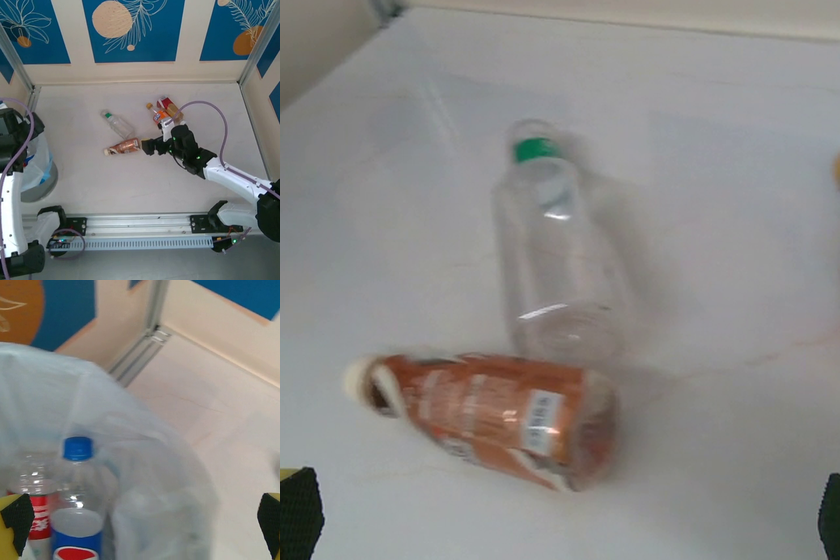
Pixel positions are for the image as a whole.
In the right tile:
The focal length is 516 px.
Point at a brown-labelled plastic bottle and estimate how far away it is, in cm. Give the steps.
Position in the image: (493, 417)
Opposite edges: (472, 463), (490, 356)
Size in the image = √((490 - 472)² + (463 - 356)²) = 109 px
True size ≈ 5.3 cm
Depth = focal length × true size / size in the image = 516 × 5.3 / 109 = 25.1 cm
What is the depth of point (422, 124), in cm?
50.5
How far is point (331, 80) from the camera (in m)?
0.609
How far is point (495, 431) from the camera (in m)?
0.233
